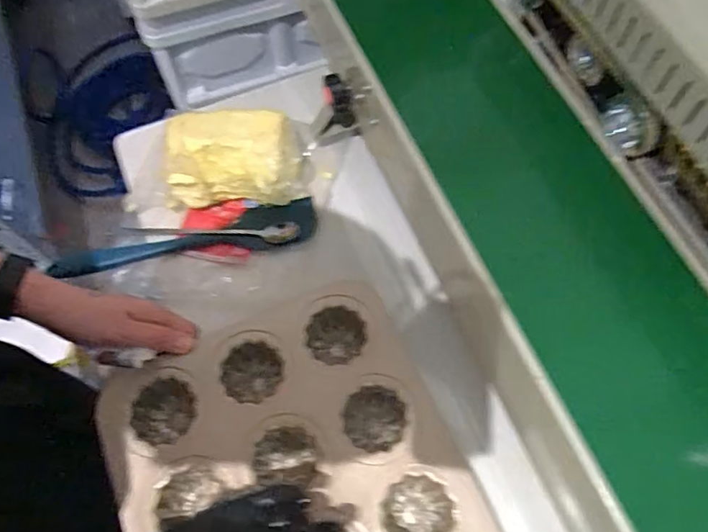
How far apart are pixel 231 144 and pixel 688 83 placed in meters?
0.381

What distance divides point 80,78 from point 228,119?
131.1cm

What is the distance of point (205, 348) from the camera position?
473 mm

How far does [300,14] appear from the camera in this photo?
0.721 m

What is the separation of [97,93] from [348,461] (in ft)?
4.998

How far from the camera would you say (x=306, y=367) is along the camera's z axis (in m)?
0.466

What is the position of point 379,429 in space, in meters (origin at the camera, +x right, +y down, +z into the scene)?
(0.022, 0.145, 0.485)

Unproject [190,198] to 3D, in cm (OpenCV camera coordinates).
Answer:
(-16.5, -6.8, 55.2)

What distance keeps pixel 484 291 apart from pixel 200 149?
0.312 metres

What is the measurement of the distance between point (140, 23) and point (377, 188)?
354mm

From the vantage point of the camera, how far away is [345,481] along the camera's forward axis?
0.424m

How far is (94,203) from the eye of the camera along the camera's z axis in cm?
148.5

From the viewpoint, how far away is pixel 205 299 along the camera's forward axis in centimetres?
53.2

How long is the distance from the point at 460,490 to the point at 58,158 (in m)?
1.493

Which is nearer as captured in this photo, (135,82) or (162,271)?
(162,271)

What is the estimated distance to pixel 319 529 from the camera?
1.211ft

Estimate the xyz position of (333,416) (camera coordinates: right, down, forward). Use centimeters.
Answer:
(-1.7, 12.3, 44.8)

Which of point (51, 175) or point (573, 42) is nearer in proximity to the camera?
point (573, 42)

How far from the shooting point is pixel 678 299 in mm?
680

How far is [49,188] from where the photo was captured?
1.480m

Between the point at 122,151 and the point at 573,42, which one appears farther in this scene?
the point at 122,151

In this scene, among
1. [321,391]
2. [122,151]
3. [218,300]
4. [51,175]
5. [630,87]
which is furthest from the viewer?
[51,175]

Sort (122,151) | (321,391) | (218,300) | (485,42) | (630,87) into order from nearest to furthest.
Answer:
(630,87) → (321,391) → (218,300) → (122,151) → (485,42)
